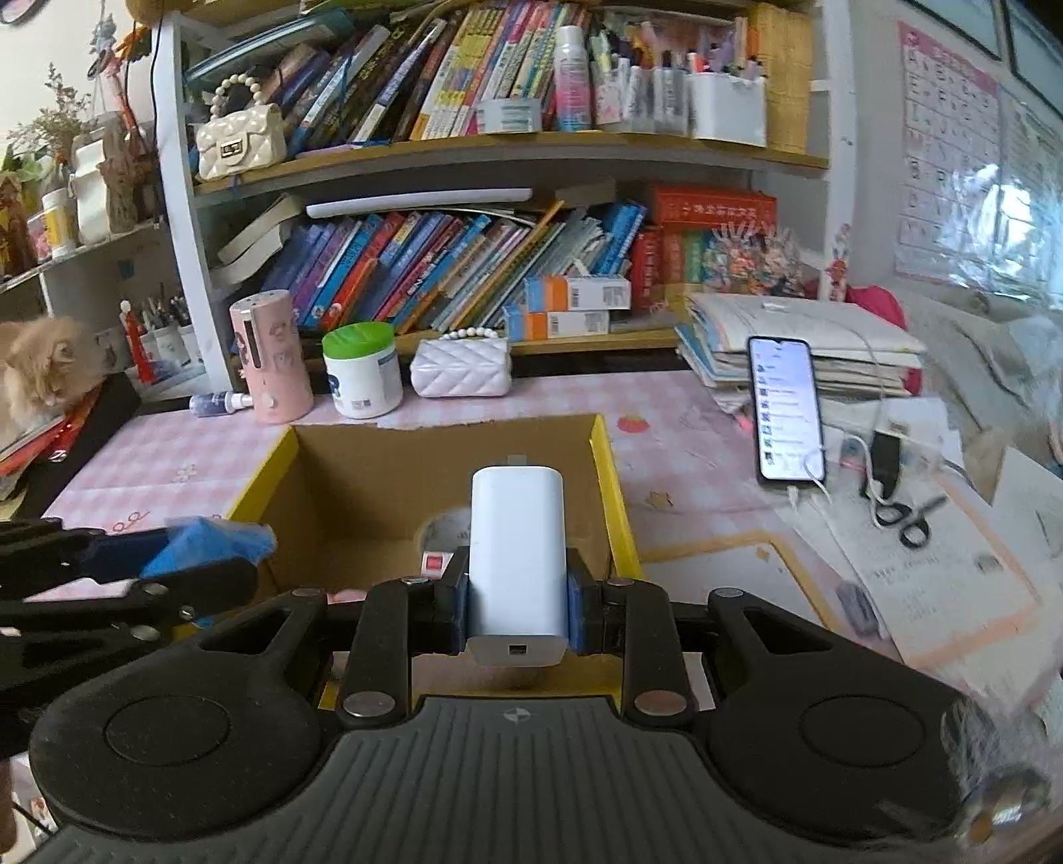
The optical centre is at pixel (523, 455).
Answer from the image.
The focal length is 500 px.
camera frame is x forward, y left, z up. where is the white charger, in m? [0.114, -0.001, -0.027]
